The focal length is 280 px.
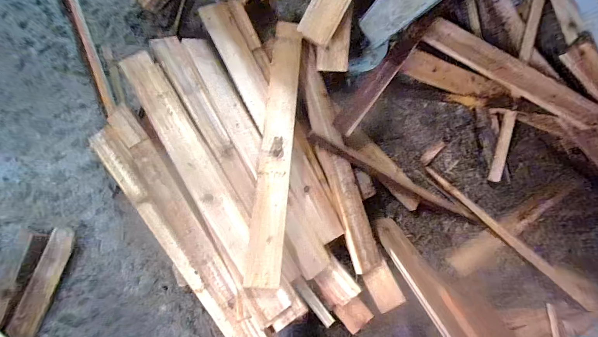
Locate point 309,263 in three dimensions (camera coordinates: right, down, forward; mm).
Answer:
(17, 155, 462)

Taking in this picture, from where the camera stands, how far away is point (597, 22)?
0.51 meters

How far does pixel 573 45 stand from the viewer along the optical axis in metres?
0.59

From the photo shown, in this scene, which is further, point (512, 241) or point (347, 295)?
point (512, 241)

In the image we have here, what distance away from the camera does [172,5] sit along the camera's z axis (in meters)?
0.52

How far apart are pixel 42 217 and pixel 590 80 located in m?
1.20

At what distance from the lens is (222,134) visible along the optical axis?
515mm

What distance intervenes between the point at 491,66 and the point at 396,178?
0.30 meters

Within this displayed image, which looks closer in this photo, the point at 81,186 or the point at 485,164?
the point at 81,186

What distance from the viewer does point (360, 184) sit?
1.904ft

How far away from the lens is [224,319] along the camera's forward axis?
534 millimetres

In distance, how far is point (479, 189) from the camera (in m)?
0.70

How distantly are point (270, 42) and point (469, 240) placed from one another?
66.5 cm

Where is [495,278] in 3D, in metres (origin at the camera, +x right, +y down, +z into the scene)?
(0.473, 0.266, 0.685)

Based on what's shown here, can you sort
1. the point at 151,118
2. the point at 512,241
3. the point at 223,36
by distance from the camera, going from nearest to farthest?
the point at 151,118
the point at 223,36
the point at 512,241

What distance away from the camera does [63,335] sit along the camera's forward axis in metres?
0.64

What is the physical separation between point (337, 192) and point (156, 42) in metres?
0.43

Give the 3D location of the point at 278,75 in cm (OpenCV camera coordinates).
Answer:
(-3.8, -17.0, 52.2)

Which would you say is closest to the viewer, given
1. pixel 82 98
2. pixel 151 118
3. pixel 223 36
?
pixel 151 118

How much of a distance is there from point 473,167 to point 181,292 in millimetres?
749

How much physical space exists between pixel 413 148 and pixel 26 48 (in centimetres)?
80.7

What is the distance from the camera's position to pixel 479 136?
674 mm
